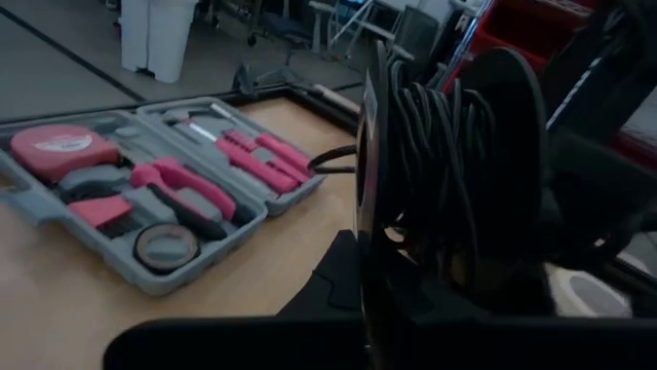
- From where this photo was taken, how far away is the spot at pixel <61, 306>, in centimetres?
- 20.3 centimetres
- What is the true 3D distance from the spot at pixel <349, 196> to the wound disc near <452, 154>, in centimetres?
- 34.7 centimetres
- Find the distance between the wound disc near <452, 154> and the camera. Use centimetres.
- 9.6 centimetres
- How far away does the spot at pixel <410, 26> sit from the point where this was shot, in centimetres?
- 325.2 centimetres
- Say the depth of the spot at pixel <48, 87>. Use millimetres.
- 1805 millimetres
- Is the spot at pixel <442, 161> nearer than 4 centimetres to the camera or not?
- no
